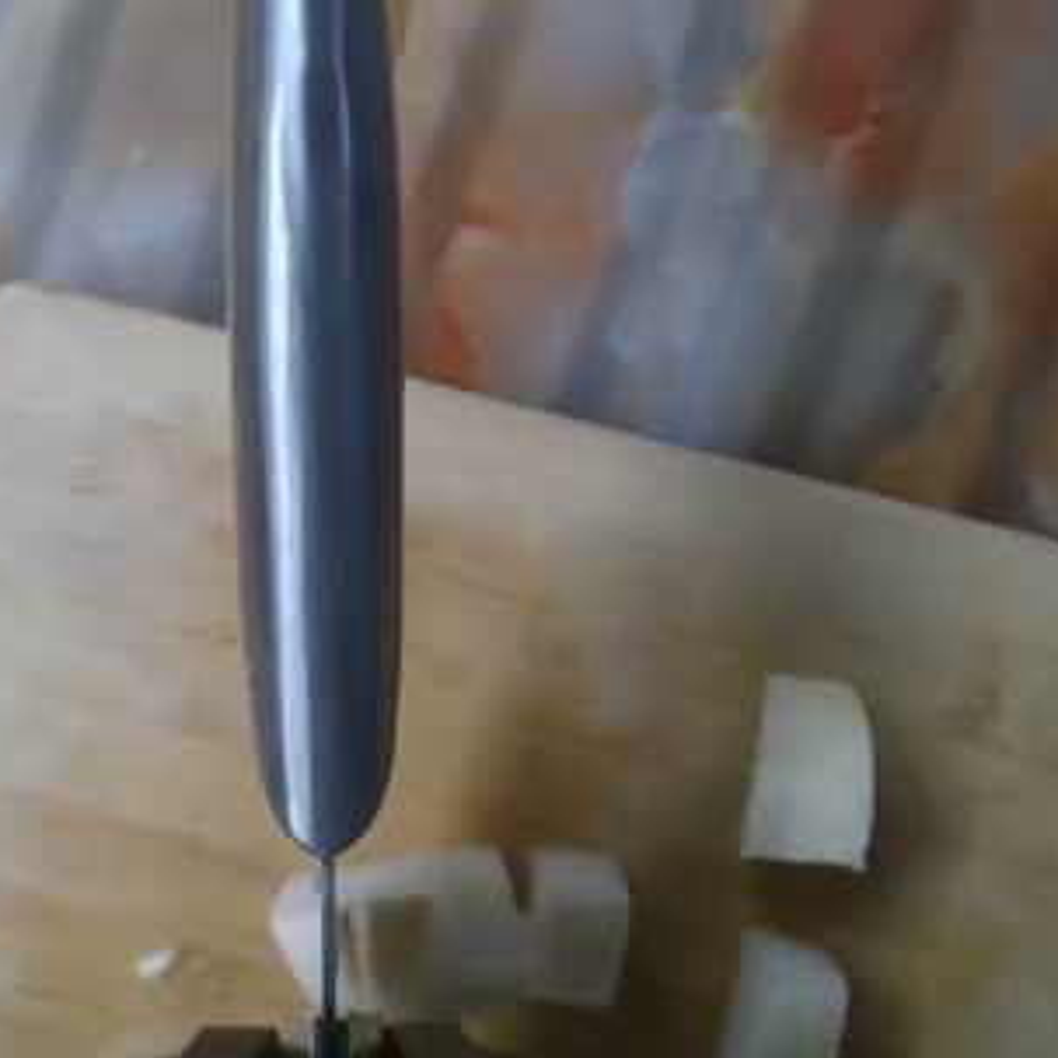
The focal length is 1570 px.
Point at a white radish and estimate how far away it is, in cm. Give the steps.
Position in the image: (577, 888)
Edges: (573, 1003), (583, 853)
Size in the image = sqrt((583 - 573)^2 + (1003 - 853)^2) = 150 px
Physical size: about 2.7 cm
Depth = focal length * physical size / size in the image = 1570 * 2.7 / 150 = 28.3 cm
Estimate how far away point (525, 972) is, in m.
0.286
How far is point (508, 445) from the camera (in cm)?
30.0
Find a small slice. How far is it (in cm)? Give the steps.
Position in the image: (787, 1000)
Edges: (735, 1005), (841, 1027)
Size in the image = sqrt((841 - 735)^2 + (1027 - 1005)^2) = 108 px
Physical size: about 1.9 cm
Depth = focal length * physical size / size in the image = 1570 * 1.9 / 108 = 27.6 cm
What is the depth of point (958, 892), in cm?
29.3
